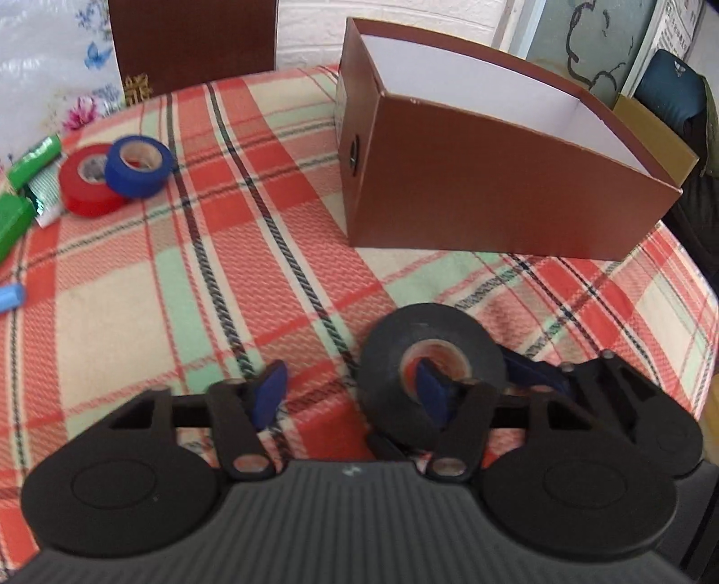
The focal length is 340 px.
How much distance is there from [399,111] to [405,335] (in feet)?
0.324

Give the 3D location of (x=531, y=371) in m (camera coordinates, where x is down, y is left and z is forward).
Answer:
(0.041, -0.091, 0.146)

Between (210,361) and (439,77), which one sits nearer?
(210,361)

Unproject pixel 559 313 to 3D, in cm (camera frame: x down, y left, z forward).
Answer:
(1.7, -14.6, 19.9)

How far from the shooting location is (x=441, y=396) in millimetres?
98

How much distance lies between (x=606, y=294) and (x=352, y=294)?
0.212m

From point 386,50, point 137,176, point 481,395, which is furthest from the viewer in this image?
point 386,50

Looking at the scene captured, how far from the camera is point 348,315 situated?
0.181m

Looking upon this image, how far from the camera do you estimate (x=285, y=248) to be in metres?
0.202

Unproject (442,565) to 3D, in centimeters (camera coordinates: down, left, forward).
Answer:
(4.2, -1.4, 3.7)

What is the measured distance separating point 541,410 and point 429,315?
0.274 feet

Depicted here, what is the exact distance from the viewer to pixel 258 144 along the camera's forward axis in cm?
26.0

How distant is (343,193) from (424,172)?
0.084 m

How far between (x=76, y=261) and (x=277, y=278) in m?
0.147

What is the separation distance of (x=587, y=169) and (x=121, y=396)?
0.282 meters

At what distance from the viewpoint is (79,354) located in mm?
141

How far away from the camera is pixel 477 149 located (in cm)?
14.2

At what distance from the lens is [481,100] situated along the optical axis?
28.5 cm

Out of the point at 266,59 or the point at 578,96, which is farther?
the point at 266,59

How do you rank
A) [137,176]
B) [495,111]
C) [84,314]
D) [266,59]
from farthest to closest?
[266,59]
[495,111]
[137,176]
[84,314]

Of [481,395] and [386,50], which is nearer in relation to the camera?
[481,395]

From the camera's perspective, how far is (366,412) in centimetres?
14.1

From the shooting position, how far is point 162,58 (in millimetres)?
282
